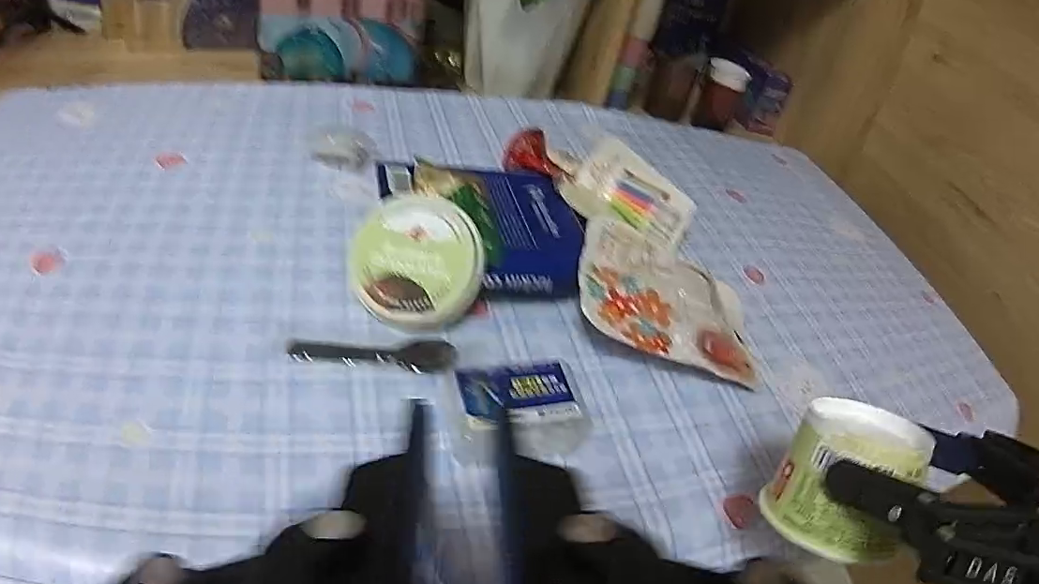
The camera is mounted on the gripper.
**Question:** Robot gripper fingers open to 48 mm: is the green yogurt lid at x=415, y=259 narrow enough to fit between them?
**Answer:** No

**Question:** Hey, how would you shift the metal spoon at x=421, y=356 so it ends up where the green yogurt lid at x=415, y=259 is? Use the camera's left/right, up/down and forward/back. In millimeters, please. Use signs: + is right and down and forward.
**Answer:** [-4, -61, +3]

